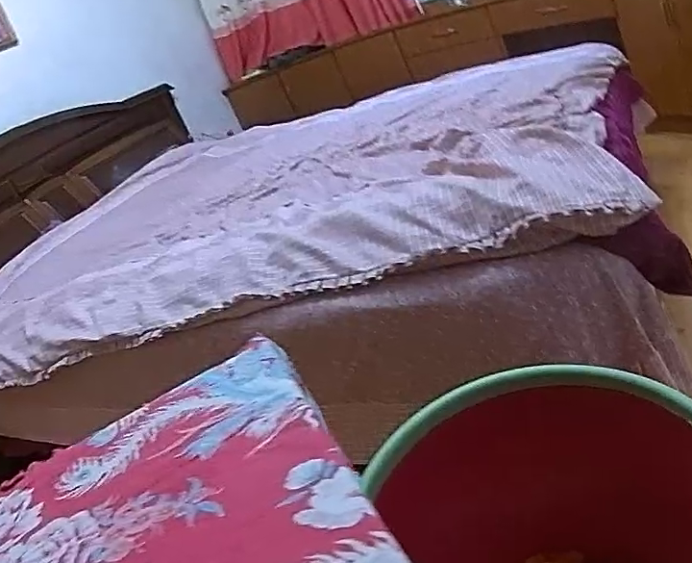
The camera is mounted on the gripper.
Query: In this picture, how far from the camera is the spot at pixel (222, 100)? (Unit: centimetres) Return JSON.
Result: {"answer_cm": 356.4}
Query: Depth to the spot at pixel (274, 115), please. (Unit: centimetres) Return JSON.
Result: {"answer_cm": 350.6}
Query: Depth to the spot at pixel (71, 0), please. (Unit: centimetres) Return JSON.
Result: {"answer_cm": 266.7}
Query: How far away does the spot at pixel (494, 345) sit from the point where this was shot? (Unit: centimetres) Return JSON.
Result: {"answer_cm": 74.1}
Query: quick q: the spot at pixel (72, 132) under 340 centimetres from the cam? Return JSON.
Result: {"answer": true}
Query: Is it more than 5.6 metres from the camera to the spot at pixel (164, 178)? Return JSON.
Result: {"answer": false}
